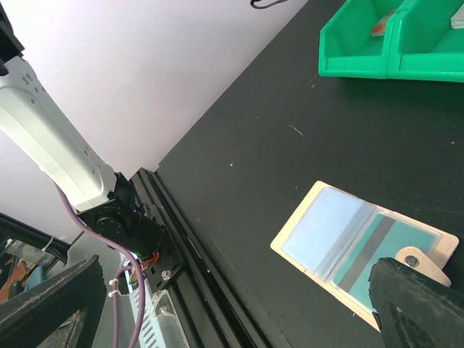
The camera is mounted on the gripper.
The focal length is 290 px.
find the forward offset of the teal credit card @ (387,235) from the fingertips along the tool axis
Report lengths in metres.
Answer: About 0.151 metres.
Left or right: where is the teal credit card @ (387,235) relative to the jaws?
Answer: Right.
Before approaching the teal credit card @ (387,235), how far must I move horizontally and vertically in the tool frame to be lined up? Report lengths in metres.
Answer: Right 0.148 metres / down 0.100 metres.
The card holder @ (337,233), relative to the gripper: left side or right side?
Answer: Right.
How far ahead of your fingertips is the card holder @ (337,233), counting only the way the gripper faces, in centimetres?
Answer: About 17.7 centimetres.
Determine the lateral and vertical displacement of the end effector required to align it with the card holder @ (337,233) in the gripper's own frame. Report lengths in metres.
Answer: Right 0.111 metres / down 0.119 metres.
